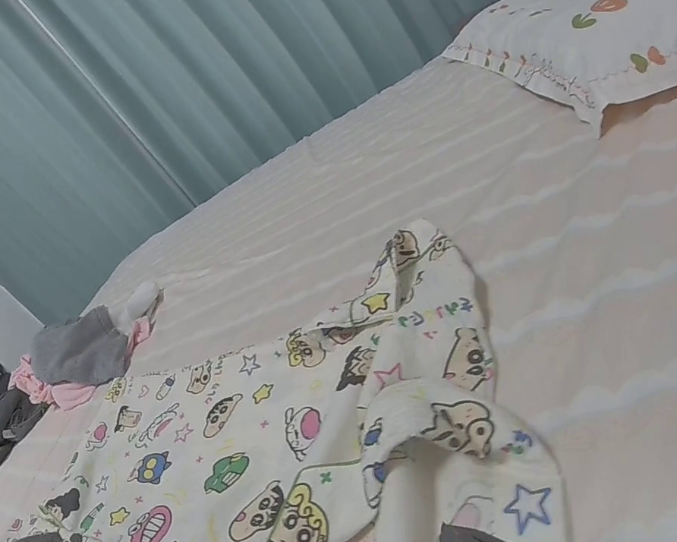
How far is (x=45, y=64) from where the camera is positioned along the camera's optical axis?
1374mm

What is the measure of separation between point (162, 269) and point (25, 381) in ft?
1.544

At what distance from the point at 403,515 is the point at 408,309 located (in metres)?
0.148

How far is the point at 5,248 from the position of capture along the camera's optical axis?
190.6 centimetres

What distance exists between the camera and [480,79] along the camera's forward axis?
735mm

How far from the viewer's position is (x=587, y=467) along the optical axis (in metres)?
0.173

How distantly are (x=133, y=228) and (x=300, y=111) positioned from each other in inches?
39.90

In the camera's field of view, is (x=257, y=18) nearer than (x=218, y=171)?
Yes

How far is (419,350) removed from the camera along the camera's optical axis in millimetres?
274

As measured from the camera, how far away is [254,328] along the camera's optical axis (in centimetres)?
46.1

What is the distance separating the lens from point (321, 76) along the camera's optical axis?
1.484 m

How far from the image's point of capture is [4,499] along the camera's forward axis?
446 mm

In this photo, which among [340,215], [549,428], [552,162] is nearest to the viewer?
[549,428]

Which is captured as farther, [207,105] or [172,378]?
[207,105]

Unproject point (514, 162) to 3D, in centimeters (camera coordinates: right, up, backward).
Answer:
(19.9, 12.4, -44.2)

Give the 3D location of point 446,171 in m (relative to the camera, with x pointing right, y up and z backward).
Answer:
(0.142, 0.129, -0.521)

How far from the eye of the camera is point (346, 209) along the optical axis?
60.6cm

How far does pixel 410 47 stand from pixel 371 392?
150.5cm

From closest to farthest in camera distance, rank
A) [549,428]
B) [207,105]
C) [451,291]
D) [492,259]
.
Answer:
[549,428], [451,291], [492,259], [207,105]

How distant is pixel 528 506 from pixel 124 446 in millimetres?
433

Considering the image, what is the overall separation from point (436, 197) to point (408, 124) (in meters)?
0.349

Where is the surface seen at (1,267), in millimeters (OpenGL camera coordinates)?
(-2174, 113, -1992)

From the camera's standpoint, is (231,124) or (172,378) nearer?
(172,378)
